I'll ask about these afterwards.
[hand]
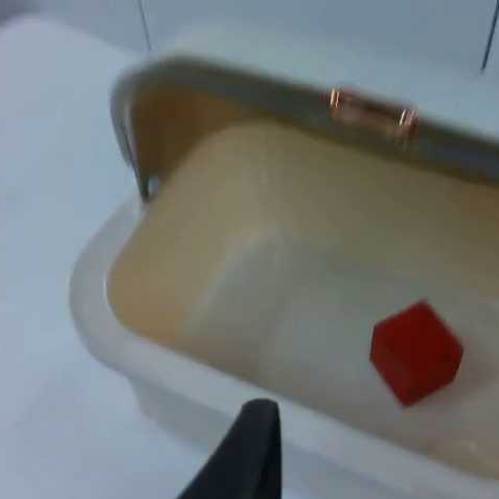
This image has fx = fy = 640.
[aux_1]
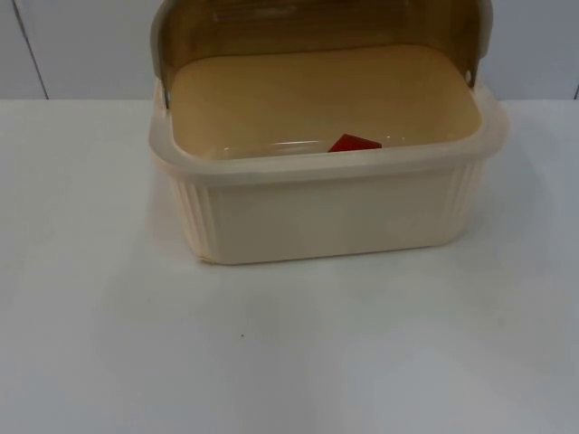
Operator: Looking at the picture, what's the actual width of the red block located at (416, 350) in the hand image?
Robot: Maybe 6.8 centimeters.
